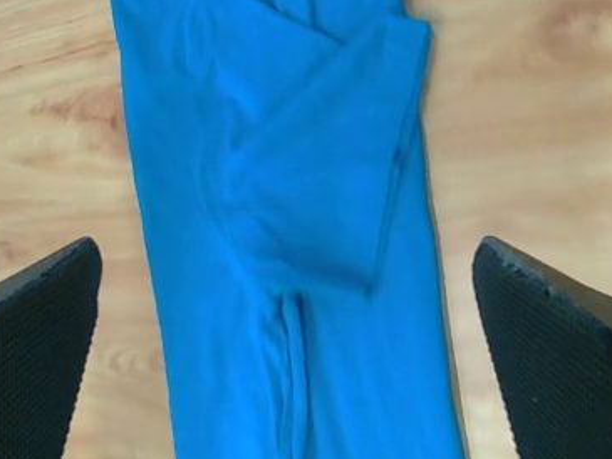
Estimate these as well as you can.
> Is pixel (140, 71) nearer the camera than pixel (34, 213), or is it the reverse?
pixel (140, 71)
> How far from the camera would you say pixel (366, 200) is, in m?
0.373
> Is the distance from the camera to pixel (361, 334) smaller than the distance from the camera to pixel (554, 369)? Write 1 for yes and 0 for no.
0
